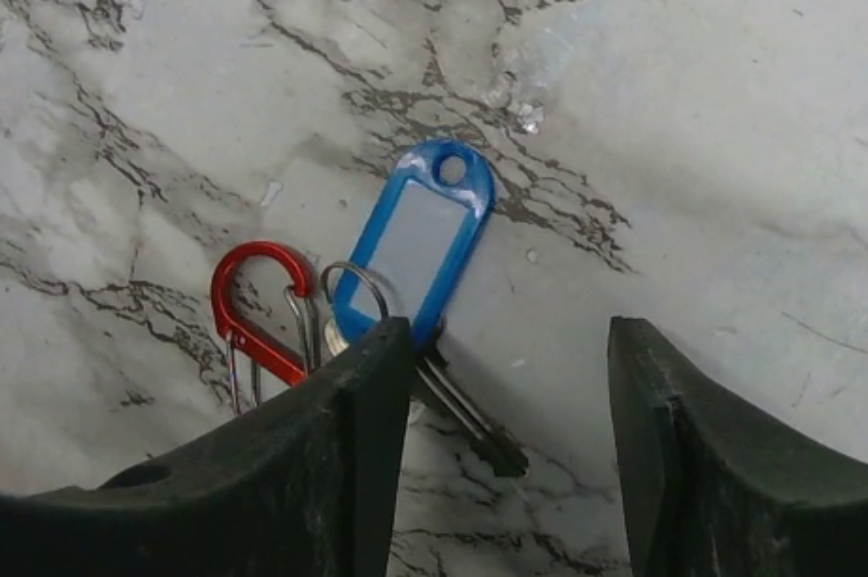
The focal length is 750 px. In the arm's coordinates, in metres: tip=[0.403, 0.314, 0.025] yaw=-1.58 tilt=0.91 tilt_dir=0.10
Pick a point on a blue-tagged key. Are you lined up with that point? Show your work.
Blue-tagged key: at (423, 232)
Where the gripper would land if lowered vertically: (514, 326)
Error right in the image ≈ -0.019 m
Error up in the image ≈ 0.020 m
Image right, in the arm's axes = (cos(yaw), sin(yaw)) = (cos(-1.58), sin(-1.58)) = (-0.009, -1.000)
Image up, in the arm's axes = (-sin(yaw), cos(yaw)) = (1.000, -0.009)
Move = error right · image right + error up · image up = -0.019 · (-0.009, -1.000) + 0.020 · (1.000, -0.009) = (0.020, 0.019) m
New position = tip + move = (0.403, 0.314) + (0.020, 0.019) = (0.423, 0.333) m
Distance to move = √(0.020² + 0.019²) = 0.028 m
Lined up (within 0.02 m)? 0.028 ≥ 0.02, so no
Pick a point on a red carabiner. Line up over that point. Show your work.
Red carabiner: at (257, 321)
Where the gripper would land if lowered vertically: (514, 326)
Error right in the image ≈ -0.057 m
Error up in the image ≈ 0.000 m
Image right, in the arm's axes = (cos(yaw), sin(yaw)) = (cos(-1.58), sin(-1.58)) = (-0.009, -1.000)
Image up, in the arm's axes = (-sin(yaw), cos(yaw)) = (1.000, -0.009)
Move = error right · image right + error up · image up = -0.057 · (-0.009, -1.000) + 0.000 · (1.000, -0.009) = (0.001, 0.057) m
New position = tip + move = (0.403, 0.314) + (0.001, 0.057) = (0.404, 0.371) m
Distance to move = √(0.001² + 0.057²) = 0.057 m
Lined up already (within 0.02 m)? 0.057 ≥ 0.02, so no
